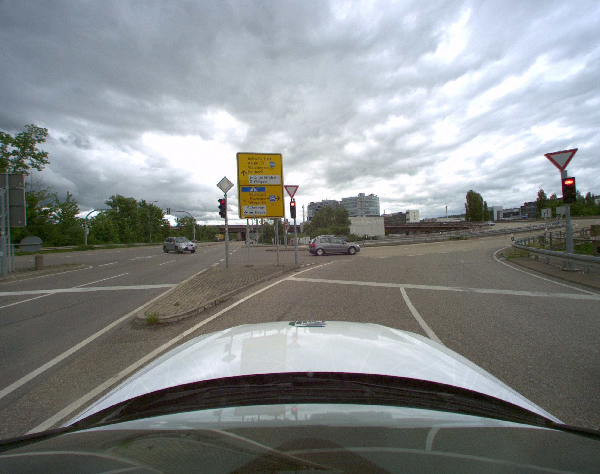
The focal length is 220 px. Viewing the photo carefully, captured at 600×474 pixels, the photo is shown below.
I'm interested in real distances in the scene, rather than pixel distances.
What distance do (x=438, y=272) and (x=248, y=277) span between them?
7.13 metres

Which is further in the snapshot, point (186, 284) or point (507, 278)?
point (507, 278)

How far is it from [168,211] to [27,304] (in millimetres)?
36051

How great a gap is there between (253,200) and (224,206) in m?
1.38

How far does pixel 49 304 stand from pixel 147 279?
306 centimetres

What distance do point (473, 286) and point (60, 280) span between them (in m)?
14.2

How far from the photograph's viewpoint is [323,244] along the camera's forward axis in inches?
686

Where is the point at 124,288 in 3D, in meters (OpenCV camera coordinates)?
(-5.56, 1.62, 6.95)

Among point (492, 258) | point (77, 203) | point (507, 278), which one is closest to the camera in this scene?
point (507, 278)

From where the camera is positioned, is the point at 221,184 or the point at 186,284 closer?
the point at 186,284

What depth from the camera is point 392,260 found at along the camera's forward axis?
13.1 metres

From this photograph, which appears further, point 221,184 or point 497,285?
point 221,184

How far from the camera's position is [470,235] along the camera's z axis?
36.7 meters

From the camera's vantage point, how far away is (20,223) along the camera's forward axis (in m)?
10.1

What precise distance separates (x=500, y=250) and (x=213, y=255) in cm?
2316

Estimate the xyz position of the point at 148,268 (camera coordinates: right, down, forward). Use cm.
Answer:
(-810, 169, 1170)

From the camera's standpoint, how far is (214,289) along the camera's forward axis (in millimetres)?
6083

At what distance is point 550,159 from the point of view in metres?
8.37

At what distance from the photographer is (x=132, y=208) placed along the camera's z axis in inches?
1821

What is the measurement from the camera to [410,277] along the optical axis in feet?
25.6

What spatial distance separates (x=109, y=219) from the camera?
42537mm

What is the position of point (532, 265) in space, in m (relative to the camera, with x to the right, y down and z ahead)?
(9.56, 1.23, 9.42)

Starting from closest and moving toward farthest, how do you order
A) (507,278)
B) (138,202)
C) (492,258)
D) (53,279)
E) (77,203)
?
(507,278) < (53,279) < (492,258) < (77,203) < (138,202)
